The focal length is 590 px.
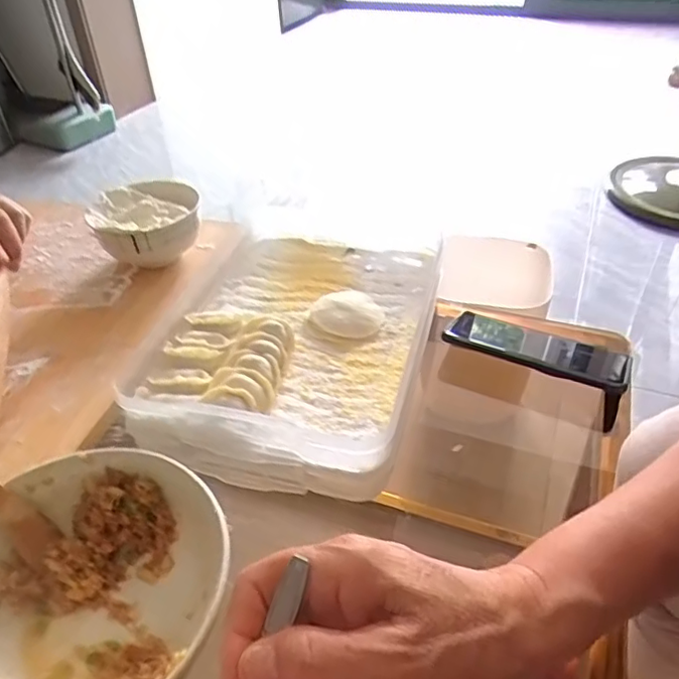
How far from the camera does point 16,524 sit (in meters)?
0.38

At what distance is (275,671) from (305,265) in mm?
463

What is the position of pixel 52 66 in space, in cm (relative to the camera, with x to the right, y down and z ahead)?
(-99.6, -94.7, 203.8)

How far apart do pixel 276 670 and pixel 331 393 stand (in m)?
0.28

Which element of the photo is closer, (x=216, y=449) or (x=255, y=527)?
(x=216, y=449)

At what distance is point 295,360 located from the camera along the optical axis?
0.51m

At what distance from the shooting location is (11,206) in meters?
0.62

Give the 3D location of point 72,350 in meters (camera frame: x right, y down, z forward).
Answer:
(-0.251, 0.010, 0.551)

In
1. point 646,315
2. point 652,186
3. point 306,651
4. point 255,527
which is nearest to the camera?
point 306,651

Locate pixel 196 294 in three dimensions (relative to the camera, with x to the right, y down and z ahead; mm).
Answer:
(-138, -43, 568)

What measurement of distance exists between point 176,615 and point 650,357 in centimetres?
121.7

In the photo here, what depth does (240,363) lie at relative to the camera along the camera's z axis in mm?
484

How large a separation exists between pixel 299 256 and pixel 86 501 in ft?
1.14

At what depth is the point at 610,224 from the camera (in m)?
1.80

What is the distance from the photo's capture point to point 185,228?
0.65 m

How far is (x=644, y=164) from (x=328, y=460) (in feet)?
6.57

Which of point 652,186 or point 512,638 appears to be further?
point 652,186

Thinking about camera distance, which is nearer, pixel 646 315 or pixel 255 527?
pixel 255 527

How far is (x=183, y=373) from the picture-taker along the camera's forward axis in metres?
0.48

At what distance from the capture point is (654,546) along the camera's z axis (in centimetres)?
25.4

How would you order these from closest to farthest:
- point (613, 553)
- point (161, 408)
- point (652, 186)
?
point (613, 553) → point (161, 408) → point (652, 186)

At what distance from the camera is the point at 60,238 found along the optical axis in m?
0.74
